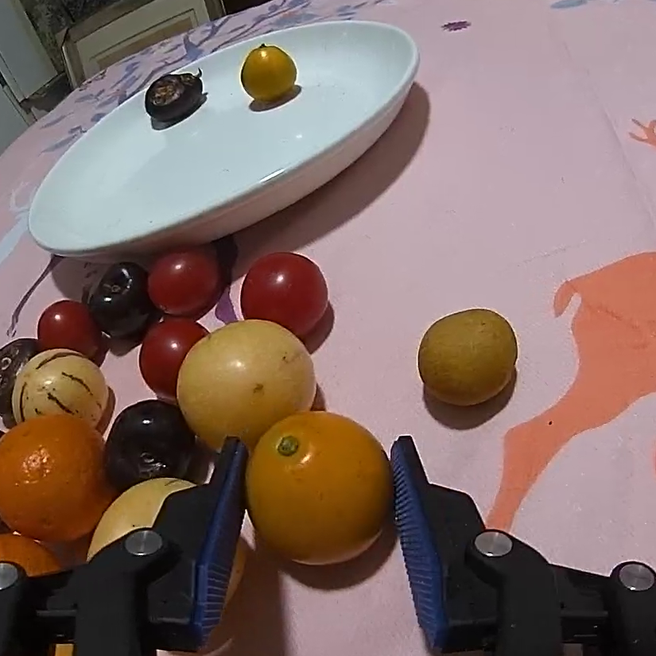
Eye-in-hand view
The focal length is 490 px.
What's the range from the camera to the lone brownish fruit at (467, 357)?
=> about 0.124m
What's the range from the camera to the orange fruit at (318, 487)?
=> about 0.101m
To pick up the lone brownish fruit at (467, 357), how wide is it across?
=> about 0.028m
